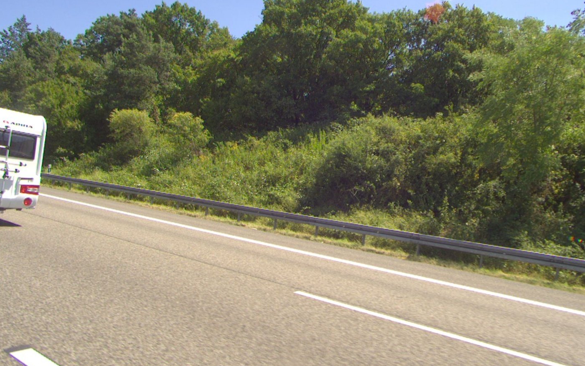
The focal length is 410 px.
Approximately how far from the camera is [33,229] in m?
9.63

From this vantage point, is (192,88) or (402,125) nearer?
(402,125)

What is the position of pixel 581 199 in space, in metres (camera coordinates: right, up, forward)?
(10.93, -0.58, 14.58)

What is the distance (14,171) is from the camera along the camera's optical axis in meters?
7.01

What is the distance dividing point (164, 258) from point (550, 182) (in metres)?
14.9

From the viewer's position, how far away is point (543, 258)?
10.6 metres

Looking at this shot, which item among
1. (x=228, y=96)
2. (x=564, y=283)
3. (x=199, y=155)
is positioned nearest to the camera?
(x=564, y=283)

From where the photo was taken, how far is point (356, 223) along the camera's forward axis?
55.4 ft

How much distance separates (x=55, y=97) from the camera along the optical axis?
36.9 metres

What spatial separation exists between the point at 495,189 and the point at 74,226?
14.7m

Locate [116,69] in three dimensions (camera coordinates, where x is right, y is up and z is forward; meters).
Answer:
(-14.55, 9.03, 36.01)

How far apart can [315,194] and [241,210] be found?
15.0 ft

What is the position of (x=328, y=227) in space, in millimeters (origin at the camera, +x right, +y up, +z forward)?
(1301, -1536, 14660)

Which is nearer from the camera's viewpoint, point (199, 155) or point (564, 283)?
point (564, 283)

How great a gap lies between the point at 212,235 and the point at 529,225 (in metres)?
11.3

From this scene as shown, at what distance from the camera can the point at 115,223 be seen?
41.7 feet

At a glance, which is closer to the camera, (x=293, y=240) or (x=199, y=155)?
(x=293, y=240)

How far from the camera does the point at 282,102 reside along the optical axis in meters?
30.4

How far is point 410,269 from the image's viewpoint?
33.6 feet

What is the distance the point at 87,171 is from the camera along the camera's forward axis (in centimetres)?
3011

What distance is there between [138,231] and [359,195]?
1061cm

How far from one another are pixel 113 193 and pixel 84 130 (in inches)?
485

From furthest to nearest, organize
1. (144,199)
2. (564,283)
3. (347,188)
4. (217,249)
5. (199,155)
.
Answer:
(199,155)
(144,199)
(347,188)
(564,283)
(217,249)
